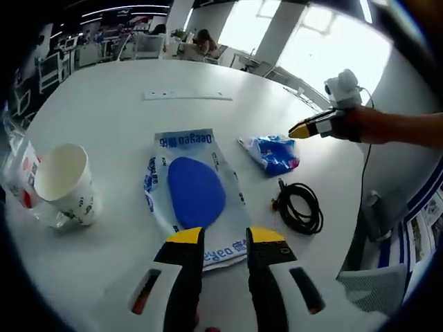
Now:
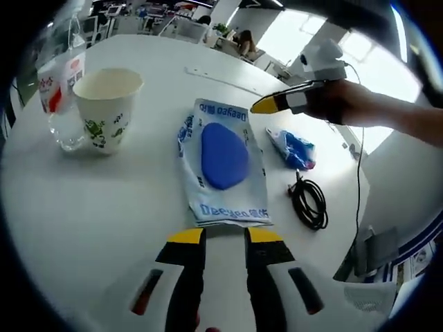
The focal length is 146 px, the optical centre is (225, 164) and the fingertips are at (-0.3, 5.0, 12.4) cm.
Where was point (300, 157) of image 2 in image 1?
[281, 159]
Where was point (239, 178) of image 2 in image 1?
[217, 212]
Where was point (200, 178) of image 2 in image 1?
[176, 227]
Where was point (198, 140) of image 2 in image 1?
[165, 183]
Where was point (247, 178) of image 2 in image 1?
[225, 210]
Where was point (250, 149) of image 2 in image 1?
[222, 175]
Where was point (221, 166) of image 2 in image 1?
[195, 207]
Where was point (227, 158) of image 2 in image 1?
[199, 196]
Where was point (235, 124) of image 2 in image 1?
[202, 151]
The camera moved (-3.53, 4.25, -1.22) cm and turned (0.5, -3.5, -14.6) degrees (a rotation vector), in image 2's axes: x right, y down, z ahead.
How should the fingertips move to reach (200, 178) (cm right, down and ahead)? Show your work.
In image 1: (176, 227)
Lens distortion: too large to triangulate
Depth ≈ 16.4 cm
Right of the camera = (x − centre x) × depth ÷ focal length = (200 − 225) × 16.4 ÷ 146 = -2.8 cm
Down from the camera = (y − centre y) × depth ÷ focal length = (178 − 164) × 16.4 ÷ 146 = 1.6 cm
Offset = (right, down, depth) − fingertips = (-2.8, 1.6, 16.4) − (-0.3, 5.0, 12.4) = (-2.5, -3.4, 4.0) cm
Between the fingers? no
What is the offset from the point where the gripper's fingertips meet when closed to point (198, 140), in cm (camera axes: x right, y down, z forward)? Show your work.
In image 1: (165, 183)
Lens distortion: small
With the camera's turn undone = (165, 183) rotated by (-0.5, 3.5, 14.6) degrees = (172, 170)
Shift in y = 170 − 140 = 30 px
Pixels from centre = 170 − 164 = 6 px
Depth = (focal length × move down − pixels from centre × move ahead) ÷ shift = (146 × 4.25 − 6 × (-1.22)) ÷ 30 = (620.5 − (-7.32)) ÷ 30 = 627.82 ÷ 30 = 20.9 cm
Right of the camera ≈ -4.0 cm
Down from the camera ≈ -3.6 cm
Offset = (right, down, depth) − fingertips = (-4.0, -3.6, 20.9) − (-0.3, 5.0, 12.4) = (-3.7, -8.6, 8.5) cm
Between the fingers? no
